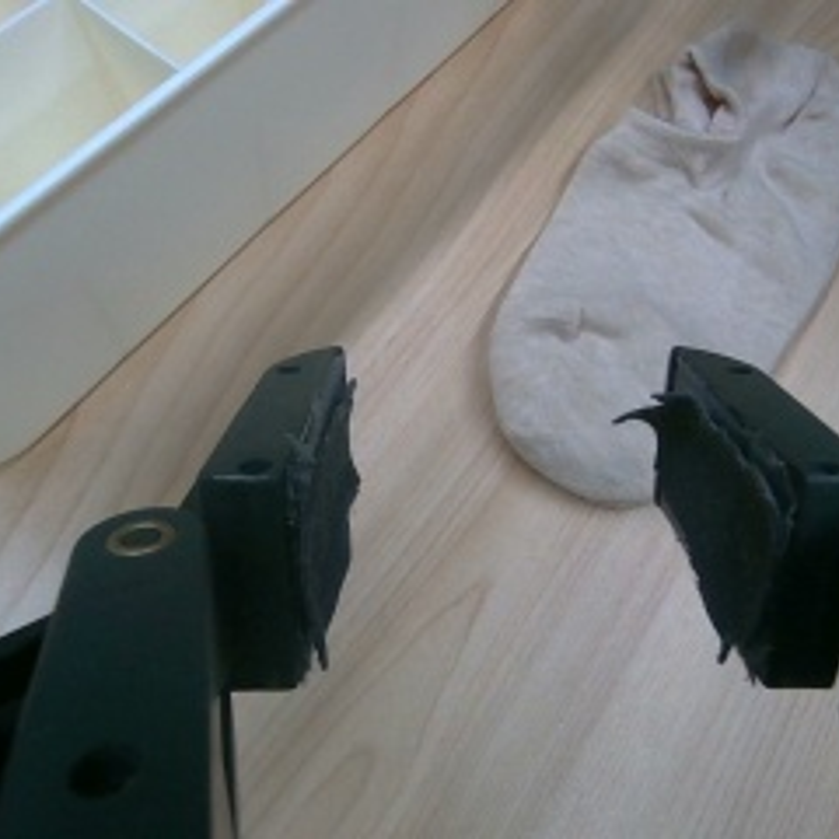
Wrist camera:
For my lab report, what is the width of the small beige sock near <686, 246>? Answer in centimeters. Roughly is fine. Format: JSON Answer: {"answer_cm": 9}
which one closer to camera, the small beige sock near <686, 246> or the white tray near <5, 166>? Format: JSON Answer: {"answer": "white tray"}
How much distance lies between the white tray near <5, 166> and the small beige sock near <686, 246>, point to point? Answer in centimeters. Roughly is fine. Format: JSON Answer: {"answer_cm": 20}
